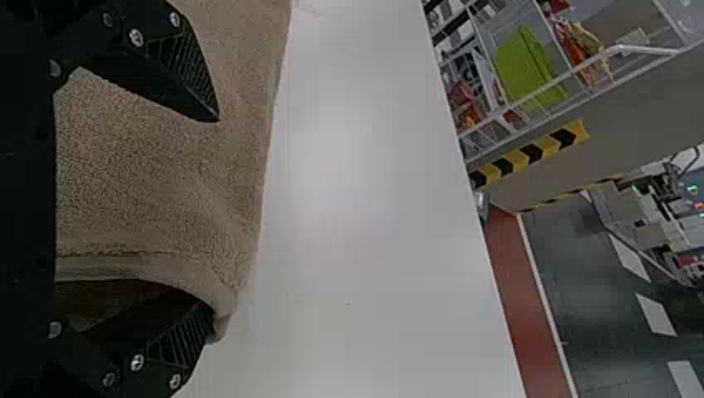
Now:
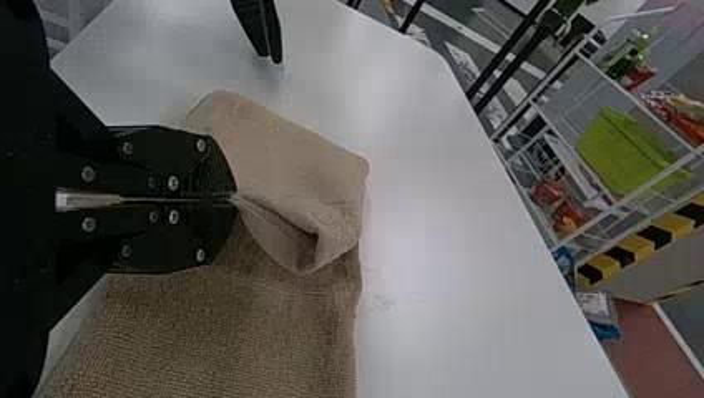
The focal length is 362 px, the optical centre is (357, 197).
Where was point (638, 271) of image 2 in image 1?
[512, 181]
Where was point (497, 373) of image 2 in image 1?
[379, 81]
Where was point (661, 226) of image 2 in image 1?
[537, 144]
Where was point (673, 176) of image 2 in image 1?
[552, 90]
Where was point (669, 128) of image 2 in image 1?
[562, 50]
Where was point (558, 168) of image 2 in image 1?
[477, 86]
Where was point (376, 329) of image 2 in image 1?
[306, 16]
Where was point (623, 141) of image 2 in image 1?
[527, 55]
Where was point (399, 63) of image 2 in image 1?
out of view
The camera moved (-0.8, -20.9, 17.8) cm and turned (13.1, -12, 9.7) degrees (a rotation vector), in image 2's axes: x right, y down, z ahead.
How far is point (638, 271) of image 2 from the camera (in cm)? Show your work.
Same point in image 1: (512, 181)
Lens distortion: small
Corrected for the turn = (512, 181) rotated by (-13.1, 12, -9.7) degrees = (615, 231)
Parallax in y = 231 - 271 = -40 px
Pixels from centre = 231 - 197 = 34 px
Depth = (focal length * move down - pixels from centre * move ahead) / parallax = (362 * (-20.9) - 34 * 17.8) / (-40) = (-7565.8 - 605.2) / (-40) = -8171 / (-40) = 204.3 cm
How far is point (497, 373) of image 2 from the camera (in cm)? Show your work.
Same point in image 1: (379, 81)
Lens distortion: small
Corrected for the turn = (379, 81) rotated by (-13.1, 12, -9.7) degrees = (441, 157)
Parallax in y = 157 - 373 = -216 px
Pixels from centre = 157 - 197 = -40 px
Depth = (focal length * move down - pixels from centre * move ahead) / parallax = (362 * (-20.9) - (-40) * 17.8) / (-216) = (-7565.8 - (-712)) / (-216) = -6853.8 / (-216) = 31.7 cm
